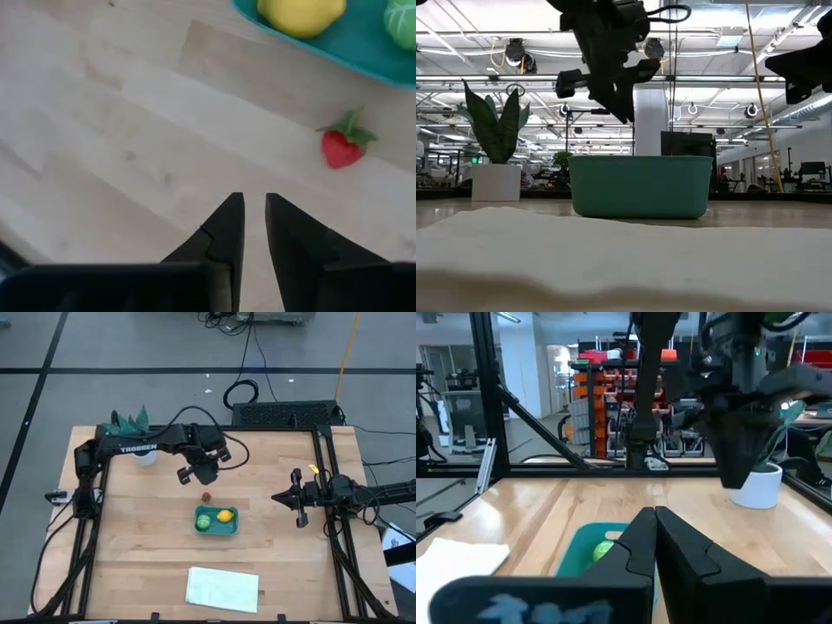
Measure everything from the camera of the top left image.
1. The lemon located at x=303, y=14 vs the strawberry located at x=342, y=144, closer to tool tip? Use a full sentence.
Of the lemon located at x=303, y=14 and the strawberry located at x=342, y=144, the fingers are closer to the strawberry.
